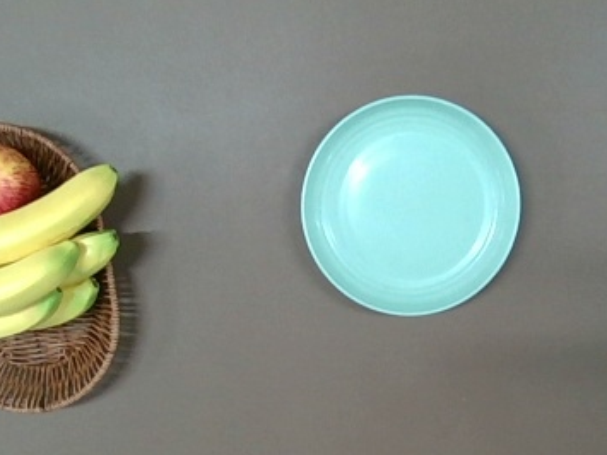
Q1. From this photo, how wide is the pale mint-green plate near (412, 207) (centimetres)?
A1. 19.9 cm

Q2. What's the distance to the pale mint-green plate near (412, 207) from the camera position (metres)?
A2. 0.622 m

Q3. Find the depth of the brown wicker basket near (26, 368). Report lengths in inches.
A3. 26.4 in

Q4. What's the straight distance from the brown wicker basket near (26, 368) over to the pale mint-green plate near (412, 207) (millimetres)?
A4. 421 mm

